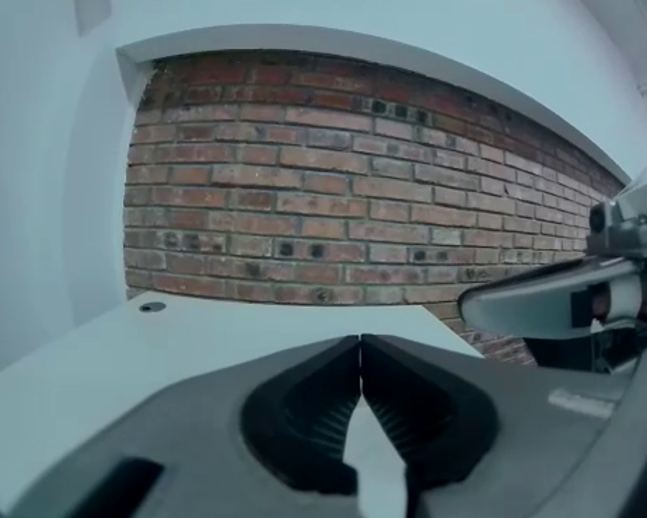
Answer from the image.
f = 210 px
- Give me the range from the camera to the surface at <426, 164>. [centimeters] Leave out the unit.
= 50.5
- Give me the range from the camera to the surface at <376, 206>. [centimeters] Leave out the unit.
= 51.9
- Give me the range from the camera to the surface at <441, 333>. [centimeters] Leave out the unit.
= 40.9
